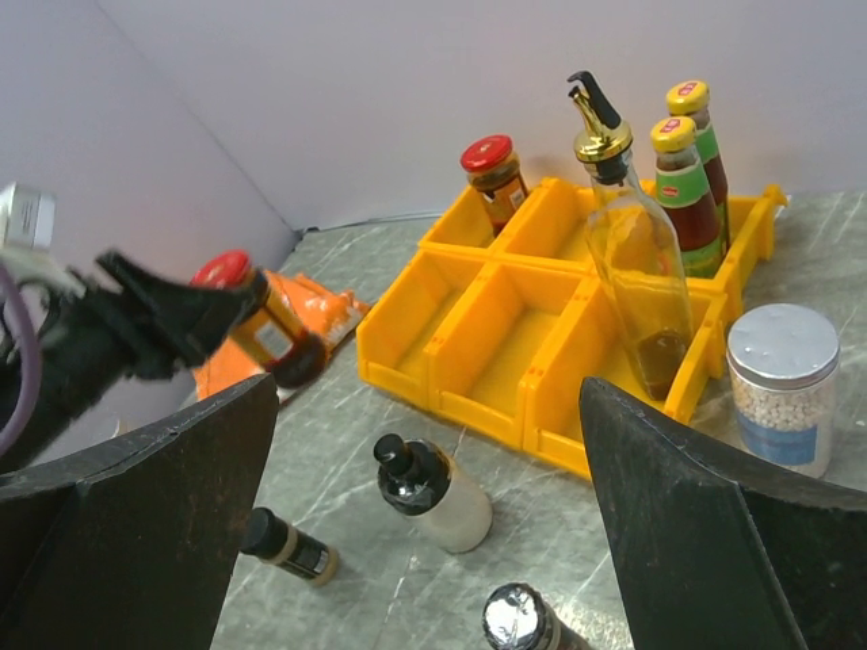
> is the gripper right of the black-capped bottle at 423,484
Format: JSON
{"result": true}
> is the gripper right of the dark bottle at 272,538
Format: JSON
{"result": true}
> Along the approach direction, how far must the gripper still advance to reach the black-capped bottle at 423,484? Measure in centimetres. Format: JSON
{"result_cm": 8.5}
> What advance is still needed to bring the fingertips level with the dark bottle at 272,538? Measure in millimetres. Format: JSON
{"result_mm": 68}
